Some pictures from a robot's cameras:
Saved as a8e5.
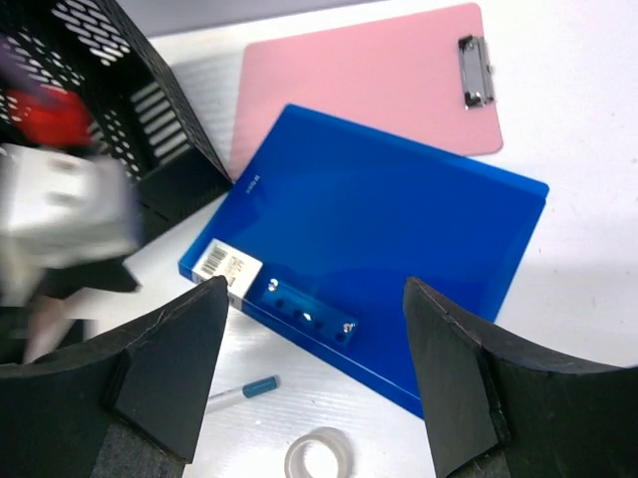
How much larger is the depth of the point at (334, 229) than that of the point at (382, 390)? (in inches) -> 2.6 inches
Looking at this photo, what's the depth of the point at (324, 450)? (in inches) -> 13.4 inches
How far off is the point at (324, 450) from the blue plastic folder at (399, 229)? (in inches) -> 8.5 inches
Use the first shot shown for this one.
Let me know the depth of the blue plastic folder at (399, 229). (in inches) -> 15.5 inches
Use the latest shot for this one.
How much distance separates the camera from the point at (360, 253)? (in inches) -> 15.5 inches
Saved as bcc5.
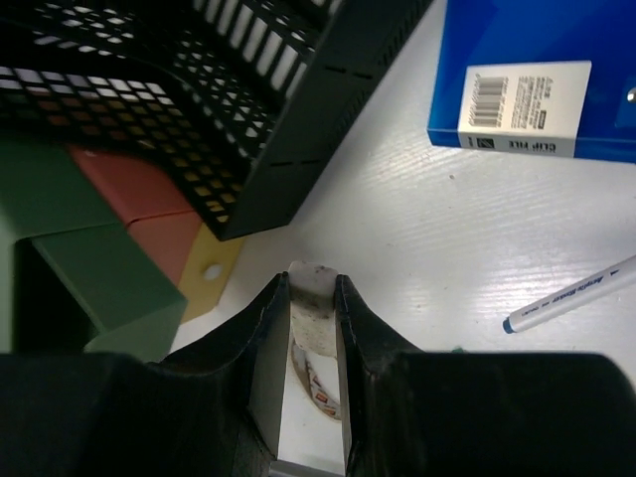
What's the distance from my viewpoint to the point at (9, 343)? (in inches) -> 11.8 inches
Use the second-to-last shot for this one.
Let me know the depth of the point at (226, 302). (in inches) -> 5.9 inches
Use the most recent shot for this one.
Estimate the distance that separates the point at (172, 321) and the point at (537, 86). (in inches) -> 11.1 inches
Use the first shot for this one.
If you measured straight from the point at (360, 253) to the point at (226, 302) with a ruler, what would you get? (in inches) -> 10.0 inches
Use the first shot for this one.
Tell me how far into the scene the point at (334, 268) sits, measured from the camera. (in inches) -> 15.5 inches
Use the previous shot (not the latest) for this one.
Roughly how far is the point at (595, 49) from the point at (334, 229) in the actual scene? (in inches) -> 13.4 inches
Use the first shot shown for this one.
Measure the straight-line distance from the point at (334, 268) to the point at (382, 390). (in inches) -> 4.8 inches
